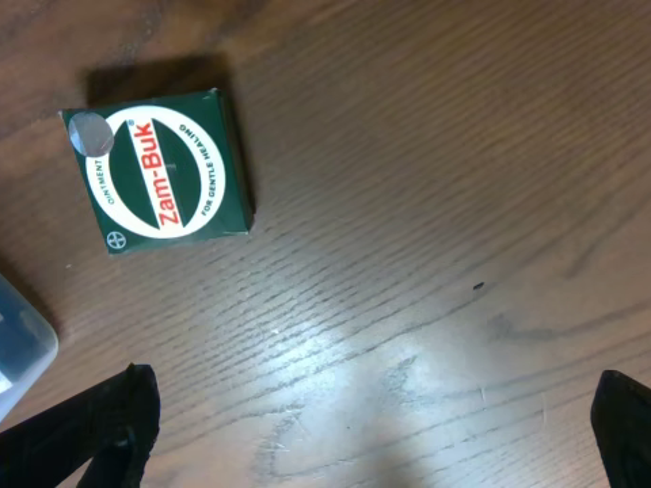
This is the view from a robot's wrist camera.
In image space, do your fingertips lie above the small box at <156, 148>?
No.
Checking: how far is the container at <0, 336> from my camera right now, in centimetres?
Roughly 20.1 cm.
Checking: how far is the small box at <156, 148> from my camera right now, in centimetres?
Roughly 17.6 cm.
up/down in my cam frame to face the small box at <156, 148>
Up.
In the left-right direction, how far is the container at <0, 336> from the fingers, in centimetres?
Left 17.3 cm.
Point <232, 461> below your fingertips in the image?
Yes.
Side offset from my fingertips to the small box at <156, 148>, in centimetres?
Left 8.8 cm.
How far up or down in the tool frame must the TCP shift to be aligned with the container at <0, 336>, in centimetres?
Down 5.2 cm.
